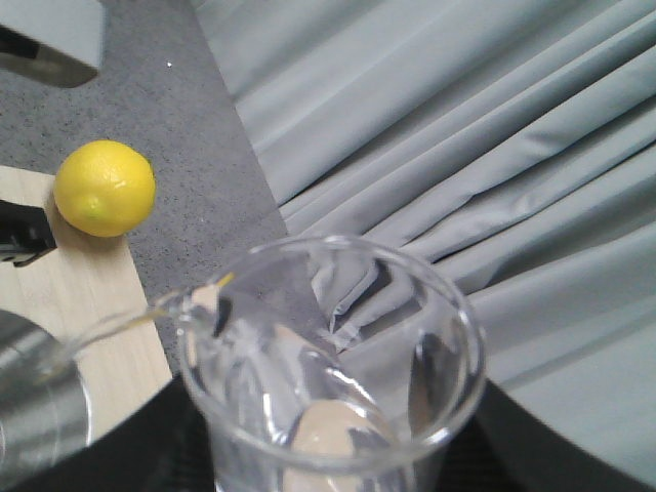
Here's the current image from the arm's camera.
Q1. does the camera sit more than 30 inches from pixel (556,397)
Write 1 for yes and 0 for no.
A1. 0

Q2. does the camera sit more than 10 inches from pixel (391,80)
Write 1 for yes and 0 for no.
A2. 1

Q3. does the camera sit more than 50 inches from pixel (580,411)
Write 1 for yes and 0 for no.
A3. 0

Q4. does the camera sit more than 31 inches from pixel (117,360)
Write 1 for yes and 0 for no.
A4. 0

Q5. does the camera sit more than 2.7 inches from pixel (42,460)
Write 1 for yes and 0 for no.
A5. 1

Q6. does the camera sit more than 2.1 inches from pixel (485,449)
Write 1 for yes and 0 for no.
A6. 1

